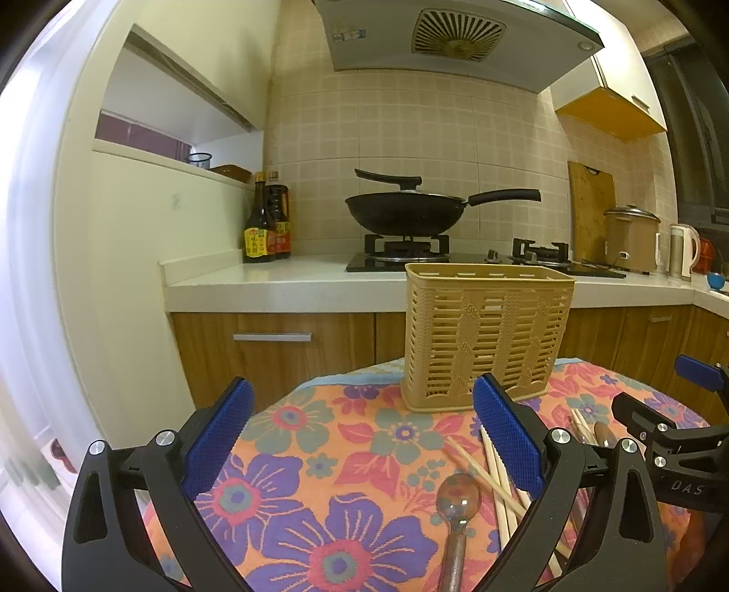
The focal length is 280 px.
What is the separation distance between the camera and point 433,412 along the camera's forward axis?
0.274 m

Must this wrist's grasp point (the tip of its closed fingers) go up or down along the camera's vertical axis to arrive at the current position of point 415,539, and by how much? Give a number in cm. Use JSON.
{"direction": "down", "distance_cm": 12.3}

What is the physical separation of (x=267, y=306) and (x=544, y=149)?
1.220 meters

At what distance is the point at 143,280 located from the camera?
379 mm

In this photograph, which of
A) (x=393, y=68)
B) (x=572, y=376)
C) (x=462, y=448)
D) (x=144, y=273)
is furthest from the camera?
(x=393, y=68)

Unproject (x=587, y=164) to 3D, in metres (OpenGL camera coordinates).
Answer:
(1.041, 0.644, -0.874)

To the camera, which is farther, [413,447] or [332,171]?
[332,171]

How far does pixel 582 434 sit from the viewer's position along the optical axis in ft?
0.633

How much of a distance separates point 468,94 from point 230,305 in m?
1.135

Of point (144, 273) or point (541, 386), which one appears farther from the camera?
point (144, 273)

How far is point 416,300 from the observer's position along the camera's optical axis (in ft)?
0.825

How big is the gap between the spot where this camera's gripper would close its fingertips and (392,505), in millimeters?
121

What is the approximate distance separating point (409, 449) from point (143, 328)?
18.23 inches

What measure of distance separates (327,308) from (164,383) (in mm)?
360

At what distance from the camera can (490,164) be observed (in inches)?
36.01

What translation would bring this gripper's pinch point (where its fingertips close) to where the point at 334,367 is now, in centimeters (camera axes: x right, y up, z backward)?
(-5.2, -7.8, -34.6)

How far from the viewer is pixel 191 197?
0.508 m

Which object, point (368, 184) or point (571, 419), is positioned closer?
point (571, 419)

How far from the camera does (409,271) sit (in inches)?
10.19

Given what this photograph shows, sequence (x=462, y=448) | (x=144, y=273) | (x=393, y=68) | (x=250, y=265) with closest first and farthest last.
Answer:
(x=462, y=448) → (x=144, y=273) → (x=250, y=265) → (x=393, y=68)

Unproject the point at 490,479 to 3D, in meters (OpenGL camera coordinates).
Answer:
(0.102, -0.143, -0.176)

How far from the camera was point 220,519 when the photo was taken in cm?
13.7

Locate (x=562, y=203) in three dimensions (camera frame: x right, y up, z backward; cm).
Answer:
(85.8, 42.7, -93.3)

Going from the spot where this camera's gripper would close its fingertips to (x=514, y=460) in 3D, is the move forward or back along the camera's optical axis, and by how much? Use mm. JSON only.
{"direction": "back", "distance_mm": 62}

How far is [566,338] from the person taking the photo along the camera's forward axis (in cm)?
46.1

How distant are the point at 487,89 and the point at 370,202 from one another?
0.855 m

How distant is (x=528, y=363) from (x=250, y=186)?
92.6 cm
